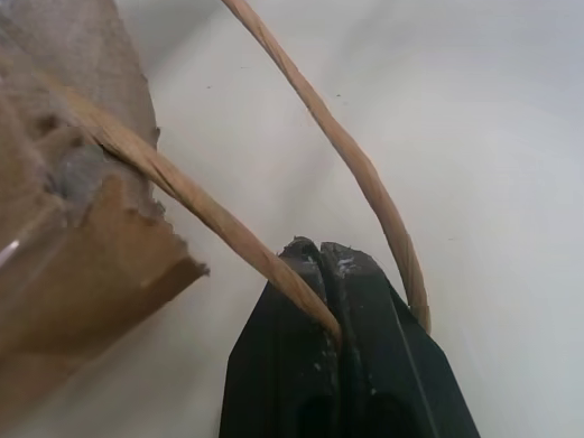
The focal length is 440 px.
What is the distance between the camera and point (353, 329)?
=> About 0.065 metres.
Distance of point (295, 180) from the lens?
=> About 0.114 metres.
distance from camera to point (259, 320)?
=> About 0.069 metres.
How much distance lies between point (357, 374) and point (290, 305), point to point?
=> About 0.016 metres.
